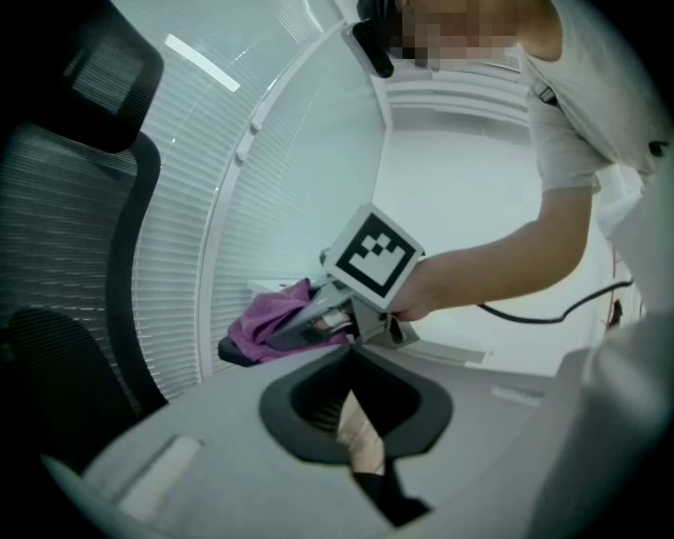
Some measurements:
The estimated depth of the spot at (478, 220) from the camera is 105.1 cm.
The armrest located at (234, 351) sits 14.6 cm from the camera.
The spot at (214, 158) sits 28.3 cm from the camera.
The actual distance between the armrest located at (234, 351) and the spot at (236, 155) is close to 46.2 cm.
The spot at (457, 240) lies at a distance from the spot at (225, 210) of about 146.6 cm.
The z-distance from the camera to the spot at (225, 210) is 34.7 cm.
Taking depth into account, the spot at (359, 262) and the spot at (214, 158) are 44.5 cm apart.
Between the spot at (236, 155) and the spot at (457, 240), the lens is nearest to the spot at (236, 155).
